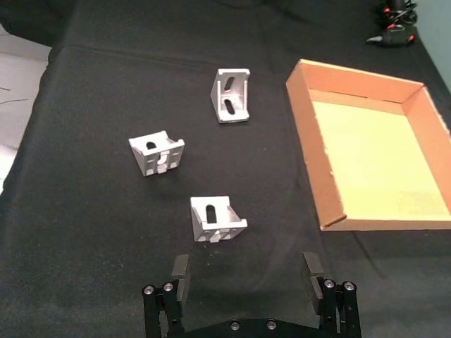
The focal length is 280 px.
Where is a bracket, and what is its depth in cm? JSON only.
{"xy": [229, 91], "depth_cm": 31.3}
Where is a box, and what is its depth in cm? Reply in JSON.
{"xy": [373, 133], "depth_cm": 37.0}
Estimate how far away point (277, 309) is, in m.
0.233
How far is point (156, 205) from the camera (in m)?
0.244
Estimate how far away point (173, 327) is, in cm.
11.6
